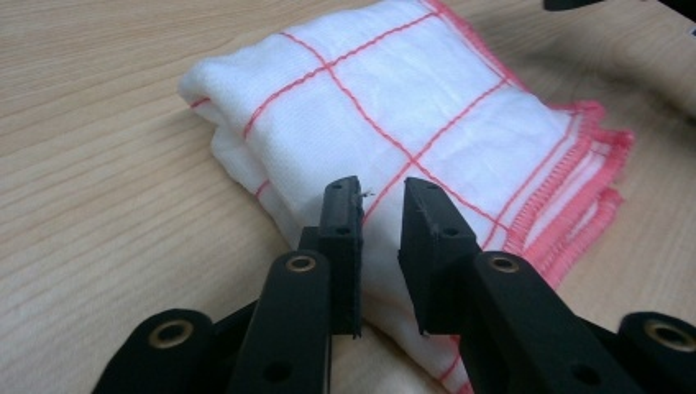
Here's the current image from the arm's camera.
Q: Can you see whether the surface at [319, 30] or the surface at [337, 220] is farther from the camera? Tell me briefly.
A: The surface at [319, 30], by depth.
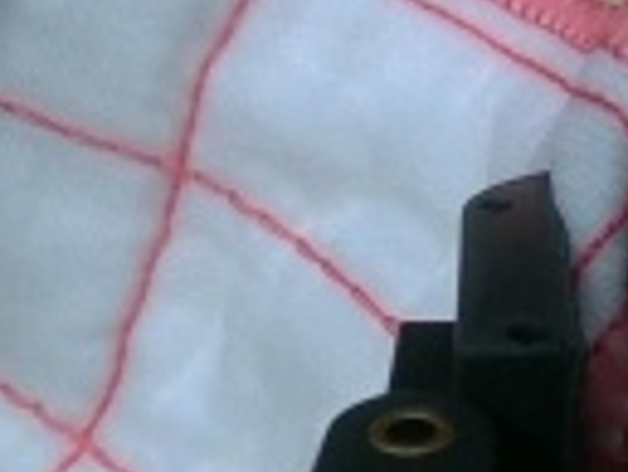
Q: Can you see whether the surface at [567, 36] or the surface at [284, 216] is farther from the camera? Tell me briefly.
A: The surface at [284, 216], by depth.
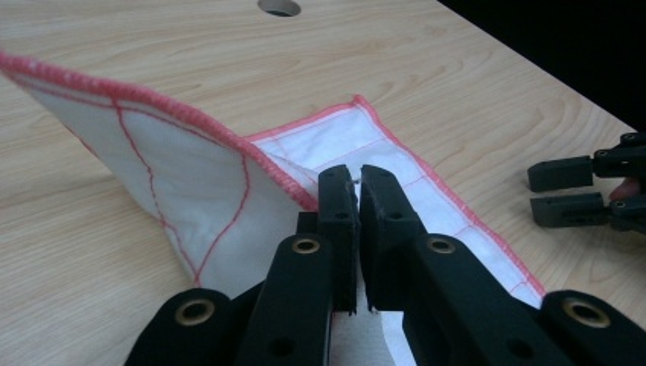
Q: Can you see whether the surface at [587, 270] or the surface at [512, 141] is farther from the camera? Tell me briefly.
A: The surface at [512, 141], by depth.
